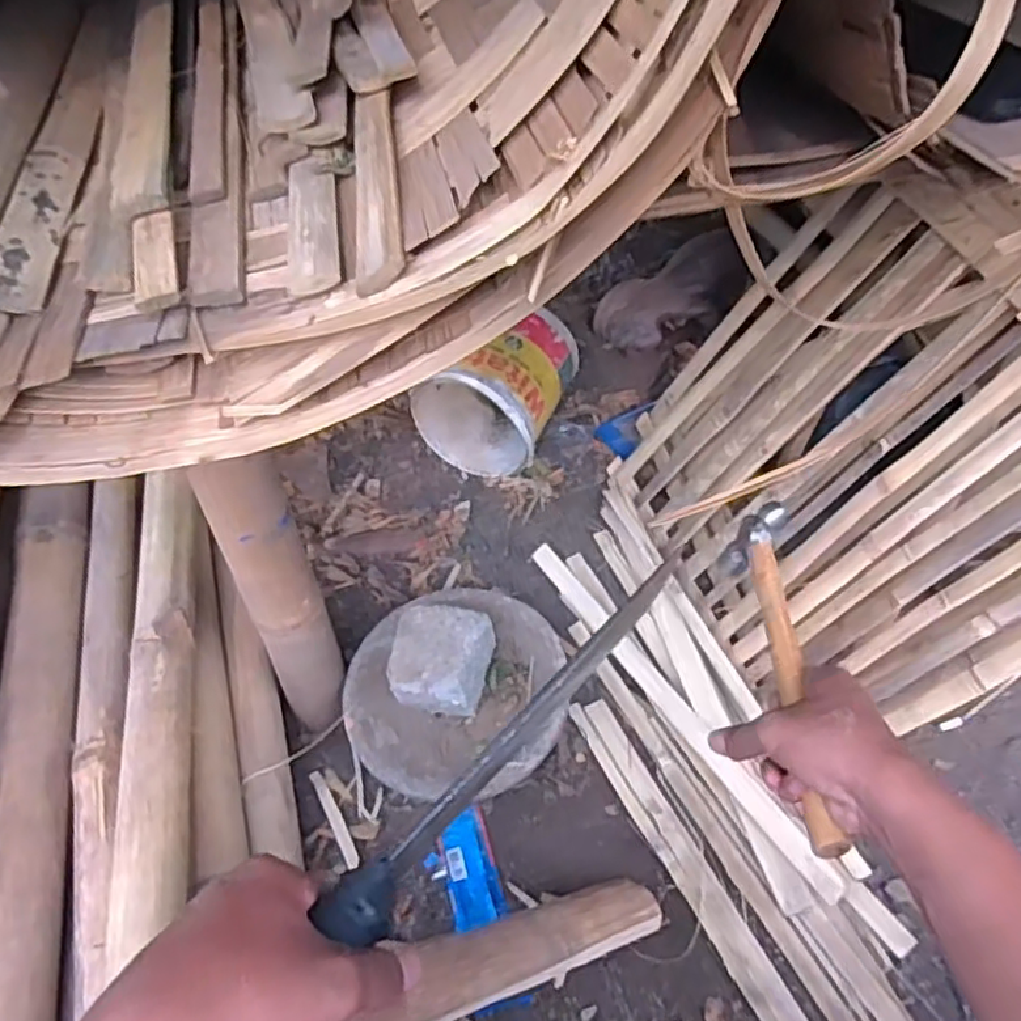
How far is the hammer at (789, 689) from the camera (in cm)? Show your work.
Opposite edges: (756, 509), (821, 857)
True size across the view ≈ 24.2 cm
Size in the image = √((821 − 756)² + (857 − 509)²) = 354 px
Focal length ≈ 820 px
Distance from the camera = focal length × true size ÷ size in the image = 820 × 24.2 ÷ 354 = 56.1 cm
